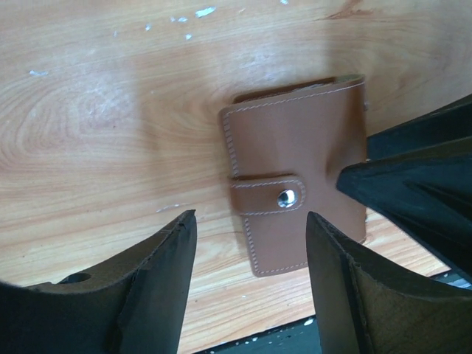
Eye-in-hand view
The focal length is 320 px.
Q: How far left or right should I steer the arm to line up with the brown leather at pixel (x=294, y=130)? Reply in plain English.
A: 2.2 centimeters right, approximately.
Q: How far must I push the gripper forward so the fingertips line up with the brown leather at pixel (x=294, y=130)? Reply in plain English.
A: 3.9 centimeters more.
